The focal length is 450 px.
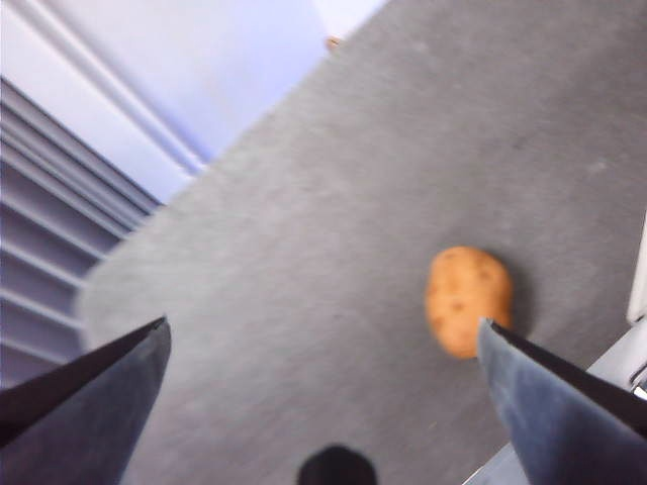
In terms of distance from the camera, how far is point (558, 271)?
357mm

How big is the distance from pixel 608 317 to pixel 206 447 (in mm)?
352

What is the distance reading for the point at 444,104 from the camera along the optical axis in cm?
49.0

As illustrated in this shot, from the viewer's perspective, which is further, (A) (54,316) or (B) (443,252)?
(A) (54,316)

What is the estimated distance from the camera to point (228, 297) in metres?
0.494

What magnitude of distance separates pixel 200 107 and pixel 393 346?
3.294 feet

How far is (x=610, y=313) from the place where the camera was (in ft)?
1.074

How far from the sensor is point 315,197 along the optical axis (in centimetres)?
50.7

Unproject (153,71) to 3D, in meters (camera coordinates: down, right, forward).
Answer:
(-0.404, -0.424, 1.088)

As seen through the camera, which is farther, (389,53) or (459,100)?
(389,53)

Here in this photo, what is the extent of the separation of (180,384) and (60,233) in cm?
85.7

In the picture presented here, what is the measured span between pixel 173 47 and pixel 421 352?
992 millimetres

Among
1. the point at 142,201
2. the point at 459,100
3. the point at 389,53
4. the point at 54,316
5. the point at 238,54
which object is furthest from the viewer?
the point at 142,201

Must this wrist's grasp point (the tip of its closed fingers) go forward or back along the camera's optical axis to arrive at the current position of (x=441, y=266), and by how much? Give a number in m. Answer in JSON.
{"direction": "forward", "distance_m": 0.230}

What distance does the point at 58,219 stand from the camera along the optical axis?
1.146 metres

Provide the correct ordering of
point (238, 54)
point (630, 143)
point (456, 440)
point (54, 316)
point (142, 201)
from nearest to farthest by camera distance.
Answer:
point (456, 440) < point (630, 143) < point (54, 316) < point (238, 54) < point (142, 201)

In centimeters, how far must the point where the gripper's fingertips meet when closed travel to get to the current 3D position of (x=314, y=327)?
30.2

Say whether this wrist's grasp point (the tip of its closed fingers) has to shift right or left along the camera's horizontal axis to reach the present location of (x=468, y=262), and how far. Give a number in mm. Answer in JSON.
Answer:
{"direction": "right", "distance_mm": 104}

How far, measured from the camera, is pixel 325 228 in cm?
48.0

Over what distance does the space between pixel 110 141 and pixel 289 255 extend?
88.3 centimetres

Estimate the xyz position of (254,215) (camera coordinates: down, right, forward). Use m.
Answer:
(-0.030, -0.091, 0.535)

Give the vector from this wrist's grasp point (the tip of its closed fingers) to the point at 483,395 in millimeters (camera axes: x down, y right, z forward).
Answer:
(89, 113, 206)

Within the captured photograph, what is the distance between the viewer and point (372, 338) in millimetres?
399

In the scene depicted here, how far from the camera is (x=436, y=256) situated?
41.0cm

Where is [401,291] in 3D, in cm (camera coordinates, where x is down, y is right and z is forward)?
(4.5, 6.3, 40.9)

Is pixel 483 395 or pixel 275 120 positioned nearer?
pixel 483 395

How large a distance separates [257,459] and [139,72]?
97.8 centimetres
